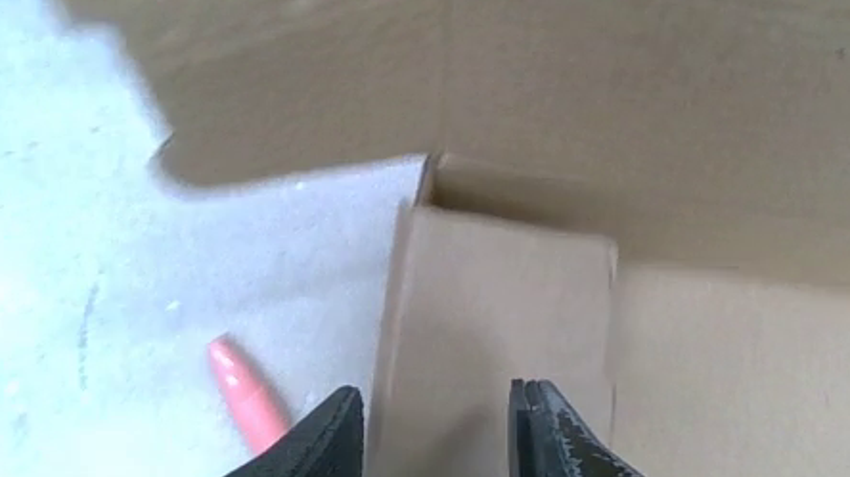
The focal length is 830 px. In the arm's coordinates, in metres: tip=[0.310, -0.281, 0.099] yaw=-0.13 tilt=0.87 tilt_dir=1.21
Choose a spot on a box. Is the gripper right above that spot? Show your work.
Box: at (831, 50)
Going straight down, the gripper lands at: (438, 383)
Error right in the image ≈ 0.046 m
Error up in the image ≈ 0.054 m
Image right, in the arm's axes = (cos(yaw), sin(yaw)) = (cos(-0.13), sin(-0.13)) = (0.992, -0.130)
Image up, in the arm's axes = (-sin(yaw), cos(yaw)) = (0.130, 0.992)
Move = error right × image right + error up × image up = 0.046 × (0.992, -0.130) + 0.054 × (0.130, 0.992) = (0.053, 0.048) m
New position = tip + move = (0.310, -0.281) + (0.053, 0.048) = (0.363, -0.233) m
Length of the move = √(0.053² + 0.048²) = 0.072 m
Lined up (within 0.02 m)? 0.072 ≥ 0.02, so no
